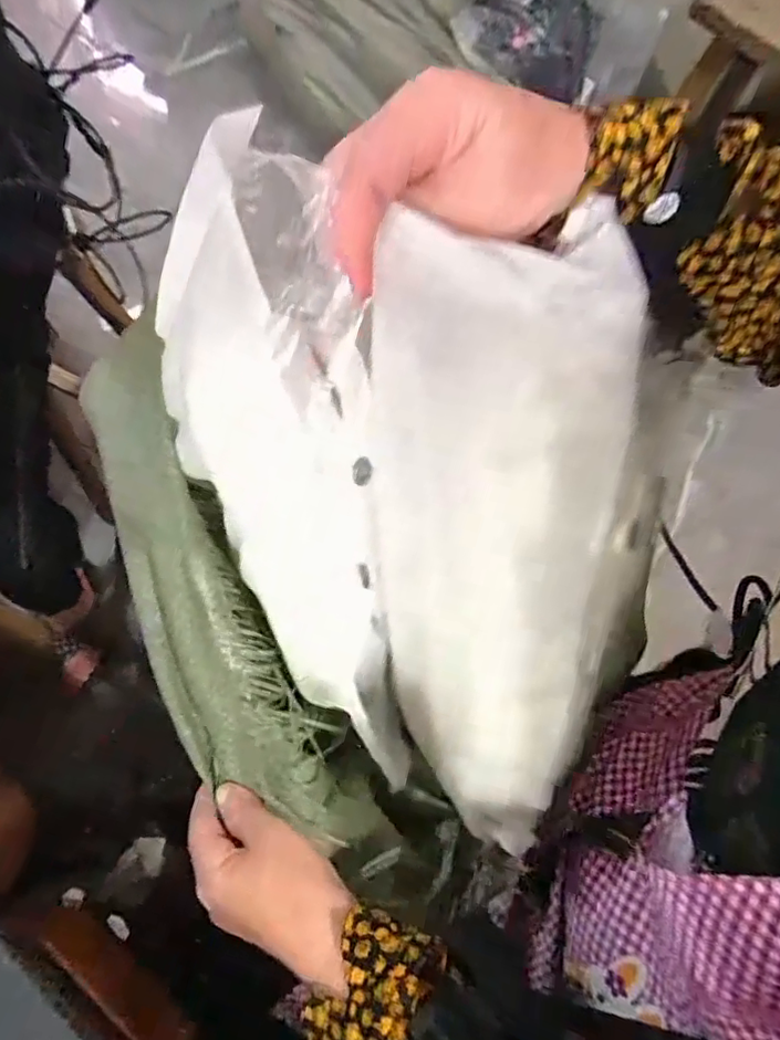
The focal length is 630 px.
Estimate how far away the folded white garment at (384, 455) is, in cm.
31.8
